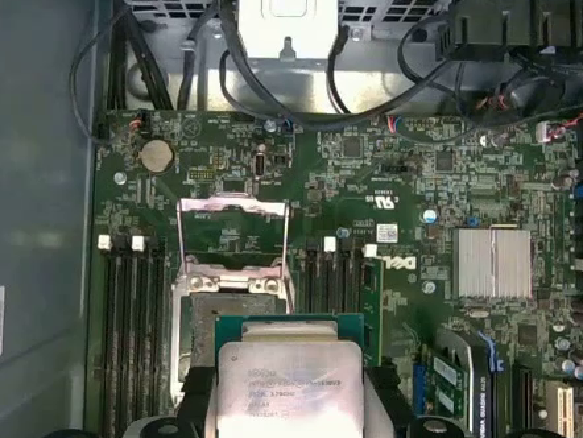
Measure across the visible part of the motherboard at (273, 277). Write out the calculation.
Physical span ~ 30.4 cm
Edge pixels: (91, 272), (581, 288)
Apparent span = sqrt((581 - 91)**2 + (288 - 272)**2) = 490 px
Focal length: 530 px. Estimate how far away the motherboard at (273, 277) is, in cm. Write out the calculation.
Depth = focal length * physical span / apparent span = 530 * 30.4 / 490 = 32.9 cm
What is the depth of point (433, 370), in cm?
29.2
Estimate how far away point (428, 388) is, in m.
0.301
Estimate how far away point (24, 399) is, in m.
0.248
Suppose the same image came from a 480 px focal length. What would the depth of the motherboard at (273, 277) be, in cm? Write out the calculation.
Depth = focal length * physical span / apparent span = 480 * 30.4 / 490 = 29.8 cm
